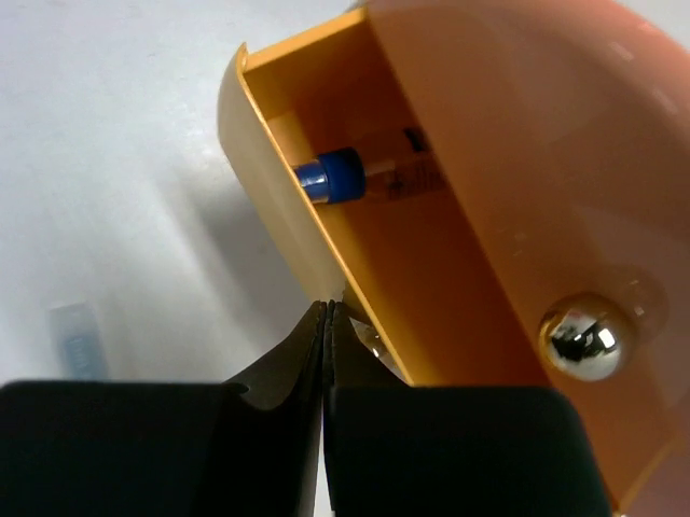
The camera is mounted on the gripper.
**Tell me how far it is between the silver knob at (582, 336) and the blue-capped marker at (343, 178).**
104 millimetres

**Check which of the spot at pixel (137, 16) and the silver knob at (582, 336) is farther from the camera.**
The spot at pixel (137, 16)

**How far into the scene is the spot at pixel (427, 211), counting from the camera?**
199 millimetres

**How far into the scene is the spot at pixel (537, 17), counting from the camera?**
85 millimetres

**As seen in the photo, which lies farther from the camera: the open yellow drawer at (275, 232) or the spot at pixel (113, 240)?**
The spot at pixel (113, 240)

